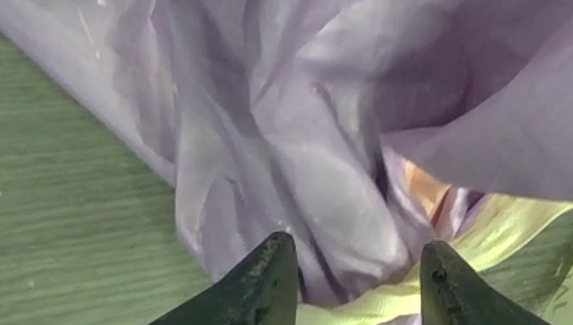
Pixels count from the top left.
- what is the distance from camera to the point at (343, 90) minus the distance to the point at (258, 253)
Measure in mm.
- 41 millimeters
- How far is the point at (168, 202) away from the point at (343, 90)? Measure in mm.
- 83 millimeters
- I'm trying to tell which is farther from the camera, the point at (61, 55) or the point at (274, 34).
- The point at (61, 55)
